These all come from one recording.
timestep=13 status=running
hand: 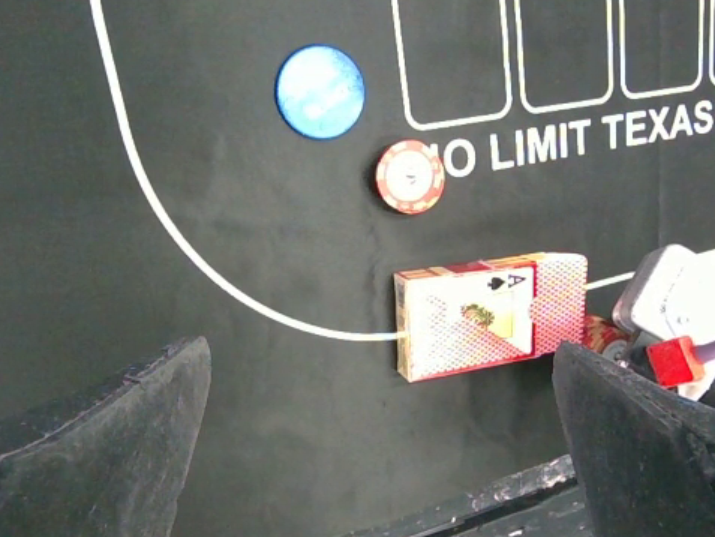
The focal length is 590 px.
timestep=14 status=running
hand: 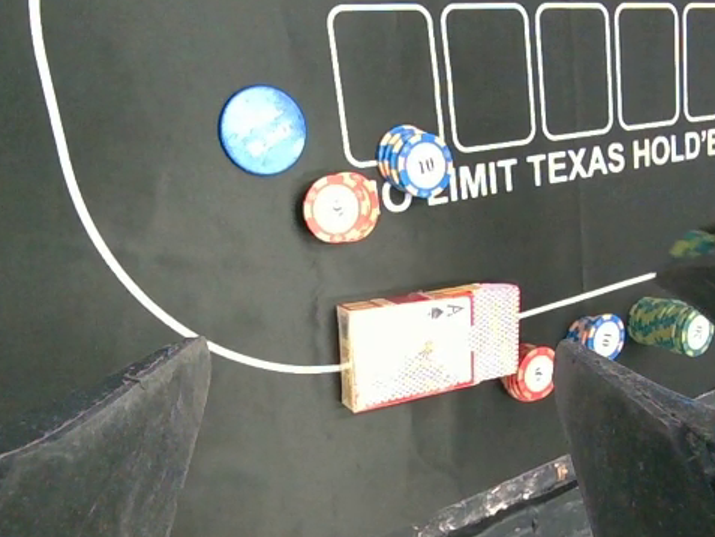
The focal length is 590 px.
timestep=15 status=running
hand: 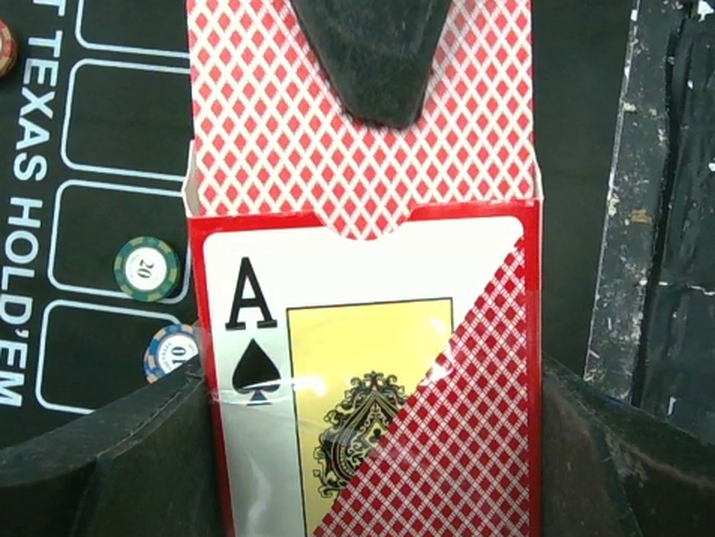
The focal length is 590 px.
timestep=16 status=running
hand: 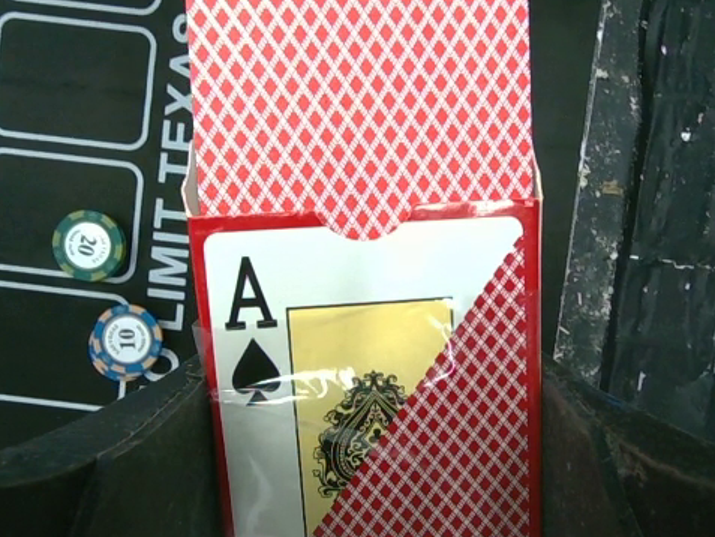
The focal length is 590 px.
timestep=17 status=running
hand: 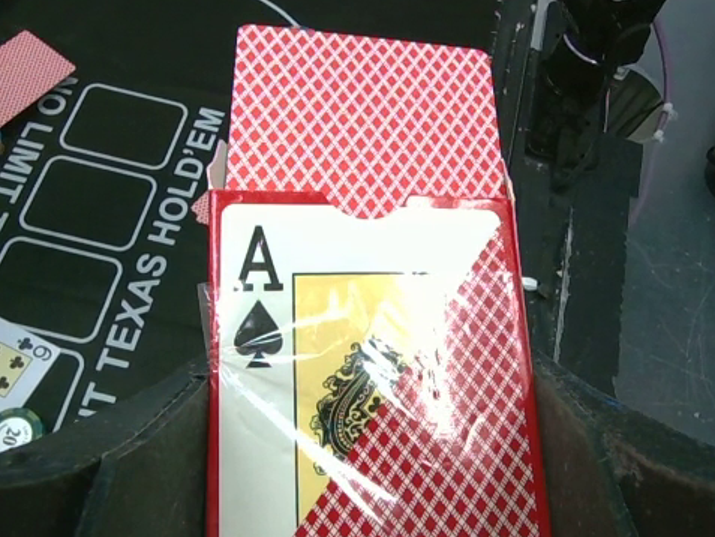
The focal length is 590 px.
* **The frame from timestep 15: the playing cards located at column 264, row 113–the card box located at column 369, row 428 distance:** 6 cm.
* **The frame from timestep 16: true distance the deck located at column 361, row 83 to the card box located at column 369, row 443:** 7 cm.
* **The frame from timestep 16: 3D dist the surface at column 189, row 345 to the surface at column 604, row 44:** 31 cm.
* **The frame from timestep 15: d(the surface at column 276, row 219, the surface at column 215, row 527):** 6 cm.
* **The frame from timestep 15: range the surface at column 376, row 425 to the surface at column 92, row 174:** 34 cm.
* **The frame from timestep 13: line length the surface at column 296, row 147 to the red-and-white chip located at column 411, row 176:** 7 cm.
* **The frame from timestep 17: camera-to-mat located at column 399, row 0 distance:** 61 cm.
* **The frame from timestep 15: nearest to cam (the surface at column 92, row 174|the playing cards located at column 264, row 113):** The playing cards located at column 264, row 113.
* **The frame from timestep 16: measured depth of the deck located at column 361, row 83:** 11 cm.
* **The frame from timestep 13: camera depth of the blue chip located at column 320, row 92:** 32 cm.
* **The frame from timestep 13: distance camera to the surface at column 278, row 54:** 32 cm.
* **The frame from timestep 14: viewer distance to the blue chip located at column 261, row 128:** 33 cm.
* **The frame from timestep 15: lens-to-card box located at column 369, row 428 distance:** 11 cm.
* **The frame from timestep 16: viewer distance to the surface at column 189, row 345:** 36 cm.
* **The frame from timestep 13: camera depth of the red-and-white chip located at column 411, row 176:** 34 cm.
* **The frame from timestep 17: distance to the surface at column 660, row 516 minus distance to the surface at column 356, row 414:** -4 cm.
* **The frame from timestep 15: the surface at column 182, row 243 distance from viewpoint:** 38 cm.
